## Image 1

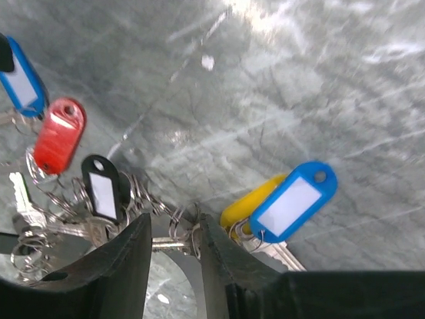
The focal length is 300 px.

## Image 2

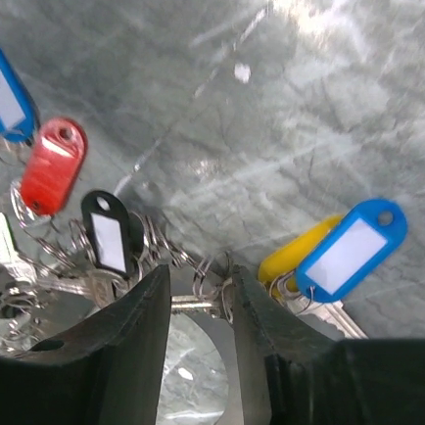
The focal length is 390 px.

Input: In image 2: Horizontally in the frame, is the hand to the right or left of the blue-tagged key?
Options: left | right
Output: right
